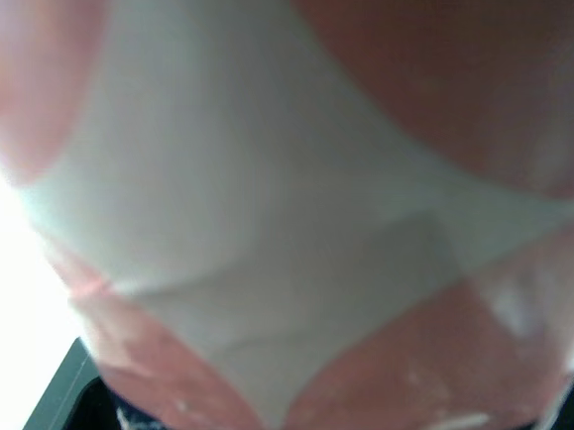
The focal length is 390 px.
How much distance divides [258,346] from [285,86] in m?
0.047

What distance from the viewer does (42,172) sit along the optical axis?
0.265ft

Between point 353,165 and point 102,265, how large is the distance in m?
0.054

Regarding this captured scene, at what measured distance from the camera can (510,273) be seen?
77 millimetres

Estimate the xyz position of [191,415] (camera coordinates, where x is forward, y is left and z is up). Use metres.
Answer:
(0.067, 0.017, -0.035)

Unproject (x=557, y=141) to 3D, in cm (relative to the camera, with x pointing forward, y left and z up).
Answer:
(7.9, -5.6, 1.5)

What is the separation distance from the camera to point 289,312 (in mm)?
71

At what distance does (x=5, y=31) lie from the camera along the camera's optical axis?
74mm

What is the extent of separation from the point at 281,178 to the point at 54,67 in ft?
0.160

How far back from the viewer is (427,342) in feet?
0.230

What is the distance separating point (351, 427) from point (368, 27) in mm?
70

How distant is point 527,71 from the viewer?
0.240 feet

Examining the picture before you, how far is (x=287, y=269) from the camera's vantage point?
0.235 feet

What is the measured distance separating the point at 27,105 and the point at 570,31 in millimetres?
106

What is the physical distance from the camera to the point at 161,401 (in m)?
0.068

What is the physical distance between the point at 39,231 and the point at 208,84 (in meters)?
0.052

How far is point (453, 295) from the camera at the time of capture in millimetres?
74

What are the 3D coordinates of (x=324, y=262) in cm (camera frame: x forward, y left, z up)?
(7.2, -0.7, -0.9)
